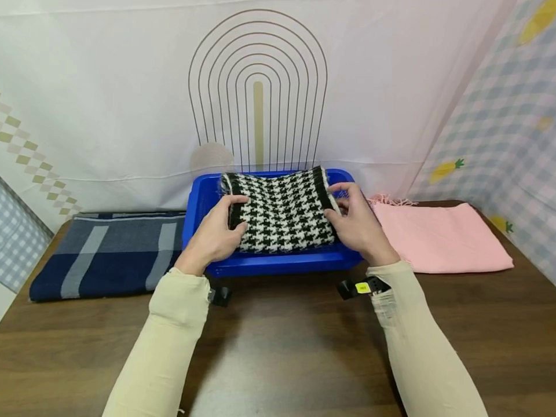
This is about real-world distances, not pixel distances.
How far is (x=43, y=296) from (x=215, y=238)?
0.353m

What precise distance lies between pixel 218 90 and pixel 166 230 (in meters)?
0.328

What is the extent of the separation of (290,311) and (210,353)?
0.493 feet

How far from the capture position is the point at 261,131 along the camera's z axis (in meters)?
0.552

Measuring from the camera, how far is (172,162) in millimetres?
549

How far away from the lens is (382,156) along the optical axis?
1.994 ft

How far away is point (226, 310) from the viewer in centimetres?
48.0

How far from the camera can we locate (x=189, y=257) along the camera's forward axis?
1.156 ft

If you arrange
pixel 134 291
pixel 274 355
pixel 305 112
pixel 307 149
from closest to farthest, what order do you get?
pixel 274 355
pixel 134 291
pixel 305 112
pixel 307 149

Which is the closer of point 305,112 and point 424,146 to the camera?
point 305,112

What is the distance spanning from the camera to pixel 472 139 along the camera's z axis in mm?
599

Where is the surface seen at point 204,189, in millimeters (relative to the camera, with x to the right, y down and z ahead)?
(-157, -46, 582)

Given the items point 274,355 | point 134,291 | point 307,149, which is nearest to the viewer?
point 274,355

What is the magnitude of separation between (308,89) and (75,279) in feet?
1.860

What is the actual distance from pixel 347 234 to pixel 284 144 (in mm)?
272

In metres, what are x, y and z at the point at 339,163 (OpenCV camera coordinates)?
(0.136, -0.112, 0.626)

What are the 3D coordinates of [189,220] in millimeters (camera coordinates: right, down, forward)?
(-163, 25, 501)

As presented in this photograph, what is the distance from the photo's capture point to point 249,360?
16.53 inches

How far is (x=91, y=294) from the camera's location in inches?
18.62

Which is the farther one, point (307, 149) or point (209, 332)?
point (307, 149)

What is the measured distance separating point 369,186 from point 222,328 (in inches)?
18.51

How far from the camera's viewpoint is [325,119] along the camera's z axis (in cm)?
55.0

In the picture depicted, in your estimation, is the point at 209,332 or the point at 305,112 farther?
the point at 305,112
